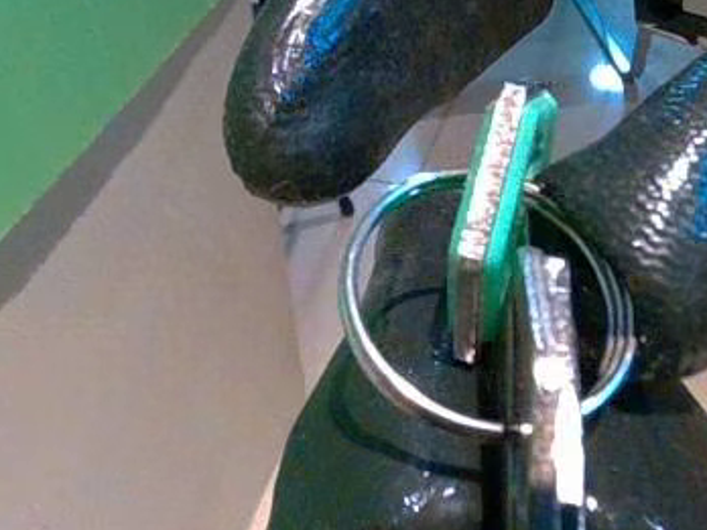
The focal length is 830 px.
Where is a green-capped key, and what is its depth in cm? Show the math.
Pixel: (512, 147)
Endpoints: (454, 355), (529, 89)
Size in the image = sqrt((529 - 454)**2 + (355 - 89)**2) = 276 px
Real size ~ 2.4 cm
Depth = focal length * real size / size in the image = 830 * 2.4 / 276 = 7.2 cm
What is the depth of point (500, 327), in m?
0.07
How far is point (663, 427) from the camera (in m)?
0.07
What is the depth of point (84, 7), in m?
0.41
